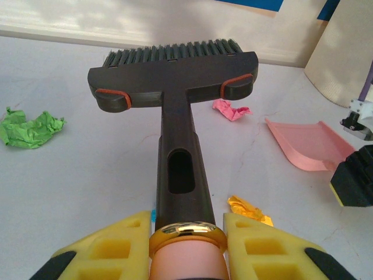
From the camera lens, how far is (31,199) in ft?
0.853

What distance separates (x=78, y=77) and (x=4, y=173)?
0.229 metres

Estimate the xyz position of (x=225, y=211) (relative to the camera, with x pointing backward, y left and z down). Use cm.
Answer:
(-30.0, -5.0, 9.5)

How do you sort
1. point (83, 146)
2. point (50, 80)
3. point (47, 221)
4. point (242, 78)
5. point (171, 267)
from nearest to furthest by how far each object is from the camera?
point (171, 267)
point (242, 78)
point (47, 221)
point (83, 146)
point (50, 80)

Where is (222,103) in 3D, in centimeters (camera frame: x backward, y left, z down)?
(-43.8, -6.8, -6.9)

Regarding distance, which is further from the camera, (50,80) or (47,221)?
(50,80)

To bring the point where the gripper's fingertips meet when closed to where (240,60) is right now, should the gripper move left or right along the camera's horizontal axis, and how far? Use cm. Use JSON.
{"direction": "right", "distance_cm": 4.4}

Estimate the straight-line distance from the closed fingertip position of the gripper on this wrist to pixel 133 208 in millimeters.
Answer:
203

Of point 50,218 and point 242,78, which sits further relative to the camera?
point 50,218

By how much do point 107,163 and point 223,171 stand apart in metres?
0.168

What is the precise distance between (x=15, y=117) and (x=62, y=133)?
0.062 m

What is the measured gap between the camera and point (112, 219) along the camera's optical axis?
0.264m

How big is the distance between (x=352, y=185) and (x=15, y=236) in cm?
38.4

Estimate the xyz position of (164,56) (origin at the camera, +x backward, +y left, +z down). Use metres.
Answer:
(-0.217, 0.021, -0.079)

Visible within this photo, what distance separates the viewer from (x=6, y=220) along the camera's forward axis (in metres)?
0.240

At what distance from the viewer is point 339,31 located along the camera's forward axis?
527 mm

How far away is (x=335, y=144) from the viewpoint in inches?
17.22

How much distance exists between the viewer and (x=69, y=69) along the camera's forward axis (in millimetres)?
449

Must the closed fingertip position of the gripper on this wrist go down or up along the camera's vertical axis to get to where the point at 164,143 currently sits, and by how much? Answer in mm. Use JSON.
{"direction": "up", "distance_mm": 33}

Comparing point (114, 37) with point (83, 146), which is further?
point (114, 37)

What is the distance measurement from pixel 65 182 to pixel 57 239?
0.071 m

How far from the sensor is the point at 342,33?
51.9 cm

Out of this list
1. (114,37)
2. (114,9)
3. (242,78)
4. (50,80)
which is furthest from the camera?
(114,37)

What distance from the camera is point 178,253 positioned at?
7.4 centimetres

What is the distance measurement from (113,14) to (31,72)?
22.9 centimetres

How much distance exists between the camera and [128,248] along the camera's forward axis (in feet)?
0.227

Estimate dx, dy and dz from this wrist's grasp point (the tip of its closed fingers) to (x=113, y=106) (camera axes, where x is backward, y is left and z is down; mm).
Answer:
(-77, 56, -60)
